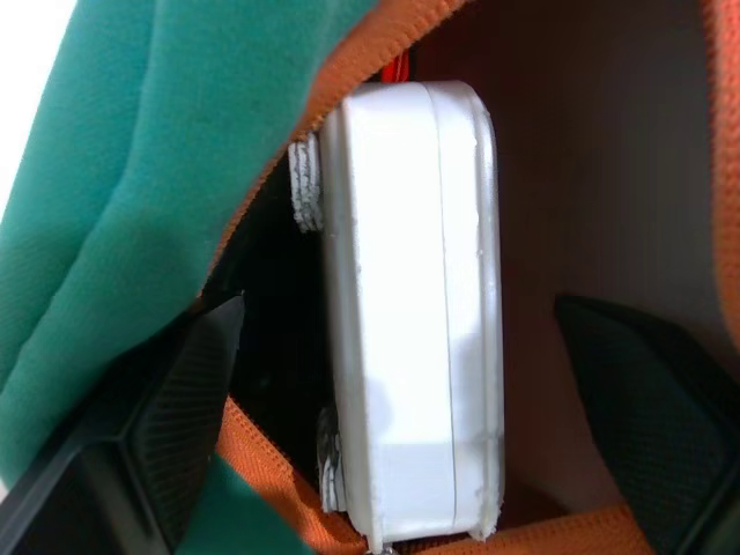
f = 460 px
[INFO] the white box at <409, 312> depth estimate: 3 inches
[INFO] 3D distance between the white box at <409, 312> and point <451, 458>: 1 inch
[INFO] distance from camera to point <273, 511>: 4 inches
[INFO] measured depth of point <451, 458>: 3 inches
[INFO] camera-to-point <310, 165> distance: 3 inches
[INFO] depth to point <380, 393>: 3 inches
